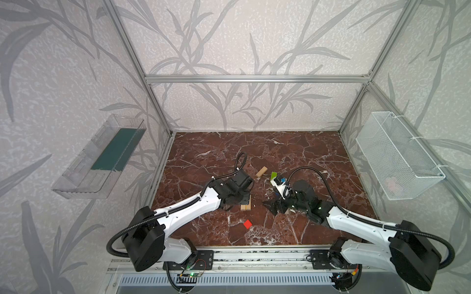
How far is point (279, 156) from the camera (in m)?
1.115
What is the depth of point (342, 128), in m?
1.245
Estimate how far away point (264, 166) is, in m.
1.044
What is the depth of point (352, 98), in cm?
109.4
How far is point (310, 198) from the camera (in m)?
0.639
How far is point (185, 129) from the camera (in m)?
1.277
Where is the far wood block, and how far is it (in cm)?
(262, 170), 102.8 cm
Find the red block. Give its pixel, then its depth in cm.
(247, 224), 84.7 cm
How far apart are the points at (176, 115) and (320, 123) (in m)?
0.968
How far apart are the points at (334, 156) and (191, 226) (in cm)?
89.4
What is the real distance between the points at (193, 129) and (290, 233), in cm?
90.1
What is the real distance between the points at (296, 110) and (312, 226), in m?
0.690
